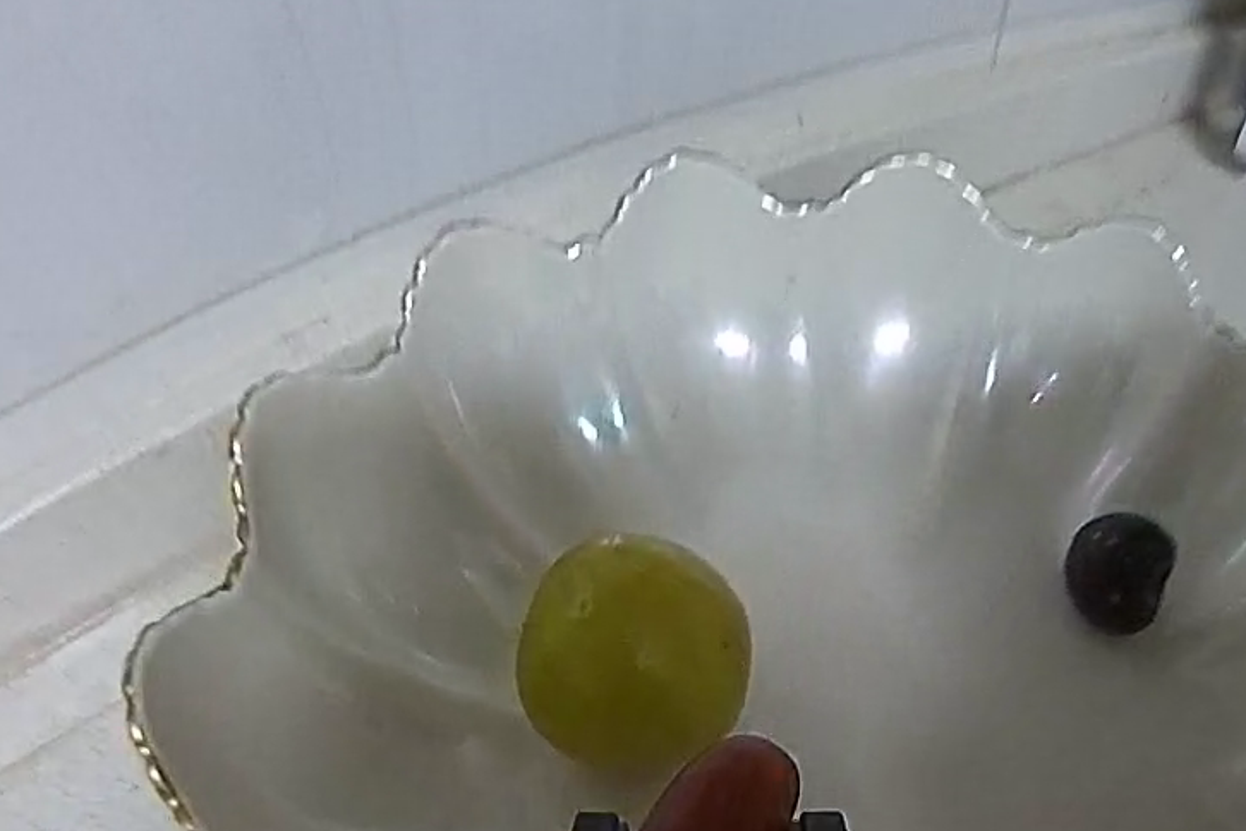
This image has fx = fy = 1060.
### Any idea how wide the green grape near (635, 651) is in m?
0.047

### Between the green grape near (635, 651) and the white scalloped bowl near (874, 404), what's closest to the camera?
green grape

